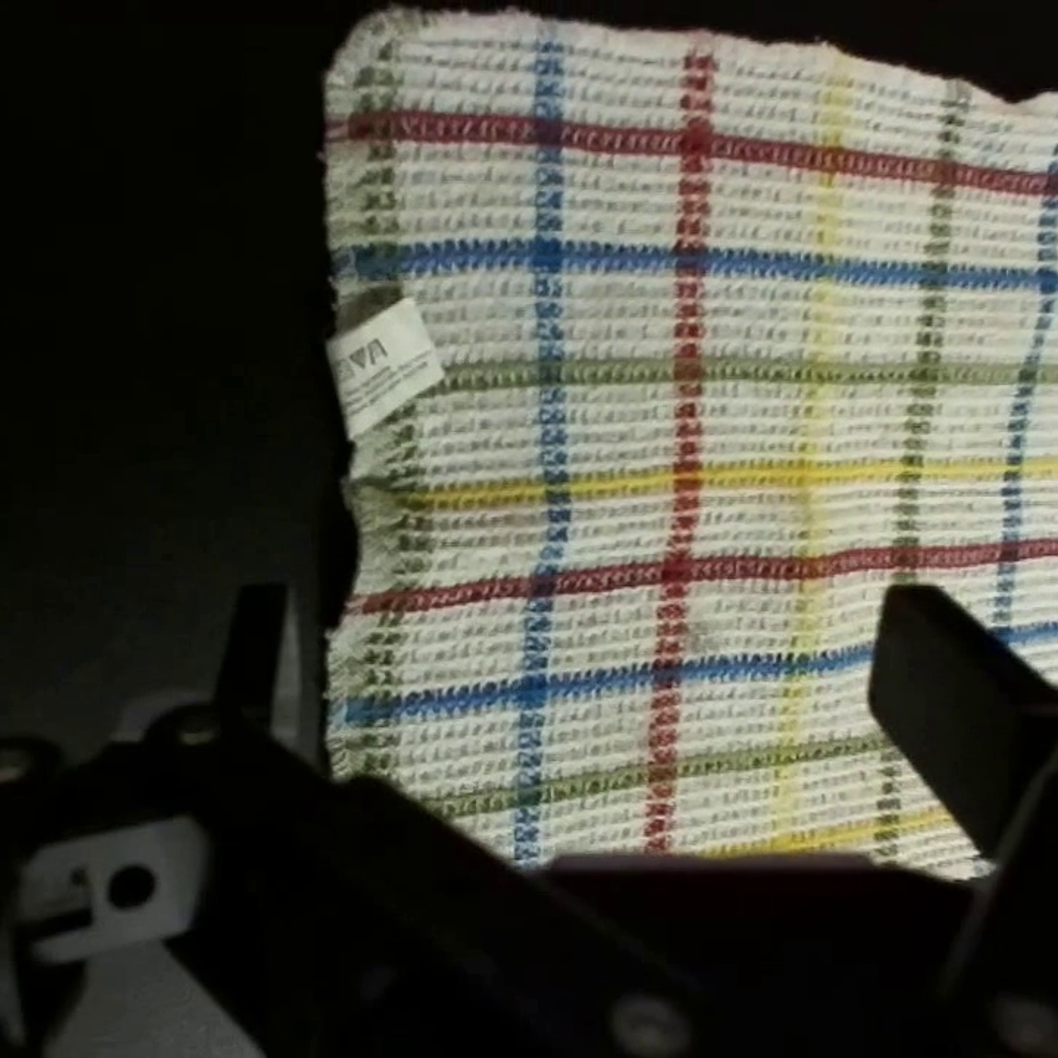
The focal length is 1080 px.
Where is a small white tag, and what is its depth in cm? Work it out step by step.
Location: (388, 369)
Opposite edges: (338, 391), (431, 340)
Span in pixels = sqrt((431 - 338)^2 + (391 - 340)^2) = 106 px
Actual span ≈ 2.6 cm
Distance from the camera = focal length * actual span / span in pixels = 1080 * 2.6 / 106 = 26.5 cm
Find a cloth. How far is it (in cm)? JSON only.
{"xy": [773, 262], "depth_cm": 29.0}
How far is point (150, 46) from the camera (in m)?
0.231
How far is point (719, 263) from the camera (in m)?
0.285
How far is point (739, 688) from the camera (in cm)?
30.7
